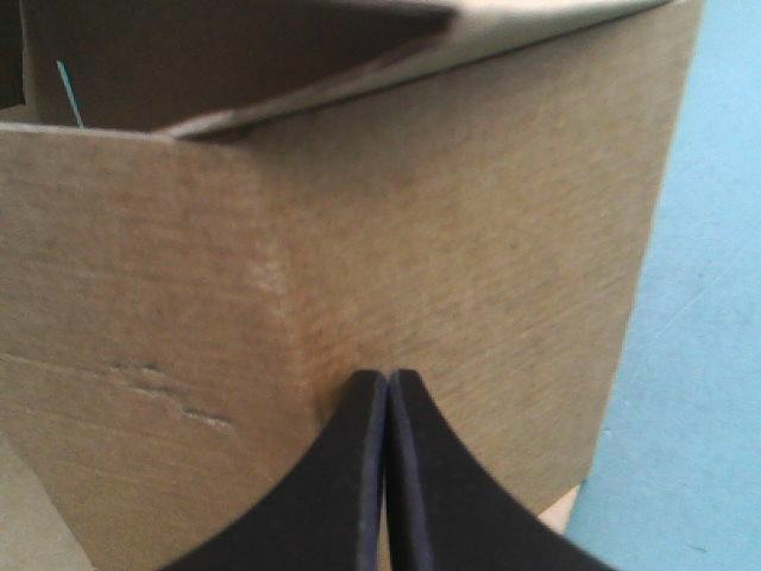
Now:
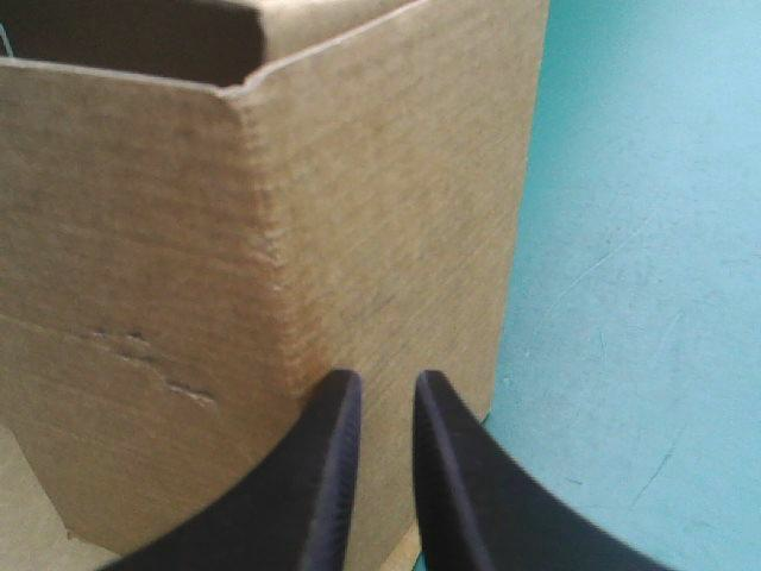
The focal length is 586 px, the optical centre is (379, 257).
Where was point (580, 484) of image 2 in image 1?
[705, 551]
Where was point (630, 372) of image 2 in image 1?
[747, 423]
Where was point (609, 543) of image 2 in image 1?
on the gripper
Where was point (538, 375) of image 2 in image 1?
[643, 427]
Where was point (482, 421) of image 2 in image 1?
[587, 480]
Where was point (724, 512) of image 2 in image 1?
out of view
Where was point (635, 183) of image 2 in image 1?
[726, 210]
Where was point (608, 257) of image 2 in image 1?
[706, 292]
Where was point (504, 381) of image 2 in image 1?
[607, 434]
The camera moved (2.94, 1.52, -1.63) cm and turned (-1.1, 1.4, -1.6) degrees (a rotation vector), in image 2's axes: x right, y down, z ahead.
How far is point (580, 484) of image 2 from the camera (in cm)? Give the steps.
In image 1: (705, 551)
Lens distortion: small
With the camera's turn undone = (705, 551) rotated by (1.1, -1.4, 1.6) degrees = (676, 542)
Parallax in x = 676 − 580 = 96 px
Pixels from centre = 676 − 379 = 297 px
Depth = (focal length × move right − pixels from centre × move ahead) ÷ parallax = (586 × 2.94 − 297 × (-1.63)) ÷ 96 = (1722.84 − (-484.11)) ÷ 96 = 2206.95 ÷ 96 = 23.0 cm
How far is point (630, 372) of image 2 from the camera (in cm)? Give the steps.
In image 1: (747, 423)
Lens distortion: small
With the camera's turn undone = (747, 423) rotated by (1.1, -1.4, 1.6) degrees = (721, 418)
Parallax in x = 721 − 630 = 91 px
Pixels from centre = 721 − 379 = 342 px
Depth = (focal length × move right − pixels from centre × move ahead) ÷ parallax = (586 × 2.94 − 342 × (-1.63)) ÷ 91 = (1722.84 − (-557.46)) ÷ 91 = 2280.3 ÷ 91 = 25.1 cm
